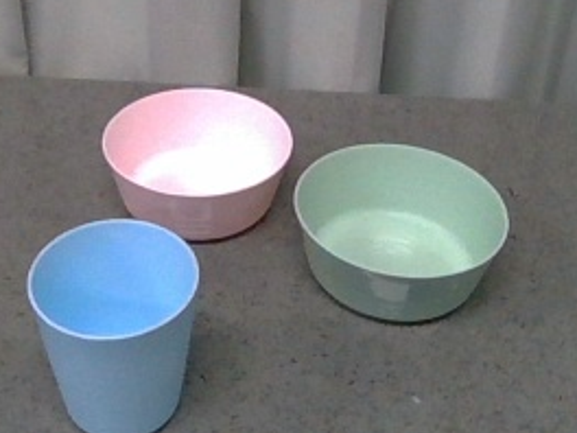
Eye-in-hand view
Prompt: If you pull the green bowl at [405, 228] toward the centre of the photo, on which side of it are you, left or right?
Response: left

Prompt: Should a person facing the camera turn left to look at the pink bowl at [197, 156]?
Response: no

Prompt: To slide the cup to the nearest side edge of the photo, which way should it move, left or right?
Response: left

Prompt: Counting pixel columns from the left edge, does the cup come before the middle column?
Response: yes

